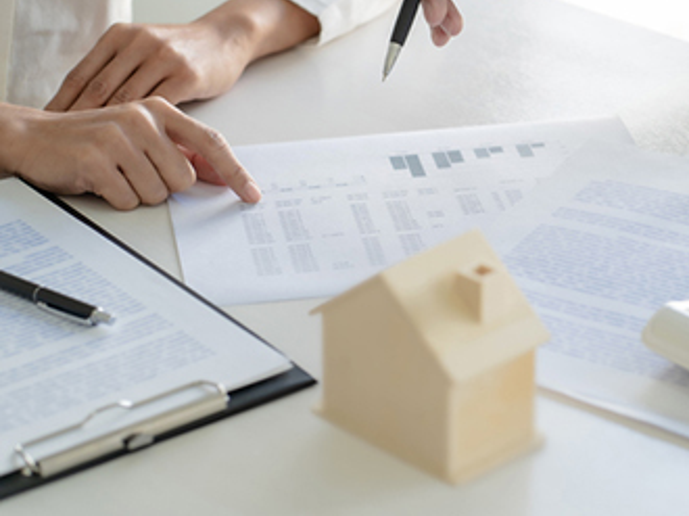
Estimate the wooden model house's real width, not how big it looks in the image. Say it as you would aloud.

ten centimetres

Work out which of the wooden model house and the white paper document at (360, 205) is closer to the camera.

the wooden model house

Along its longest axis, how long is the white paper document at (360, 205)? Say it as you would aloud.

twenty-eight centimetres

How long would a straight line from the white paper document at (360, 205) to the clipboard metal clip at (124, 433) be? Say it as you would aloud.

twenty-six centimetres

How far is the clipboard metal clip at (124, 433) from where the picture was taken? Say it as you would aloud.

seventy-six centimetres

